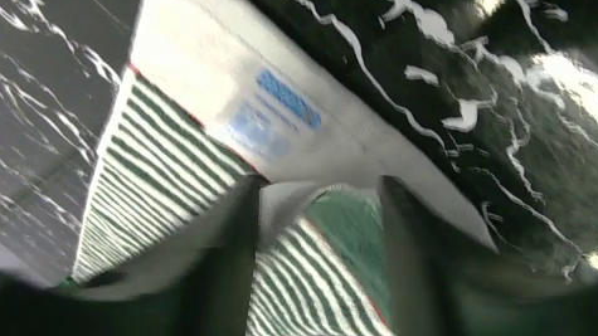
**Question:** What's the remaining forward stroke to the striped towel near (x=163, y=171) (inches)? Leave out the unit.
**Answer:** 3.6

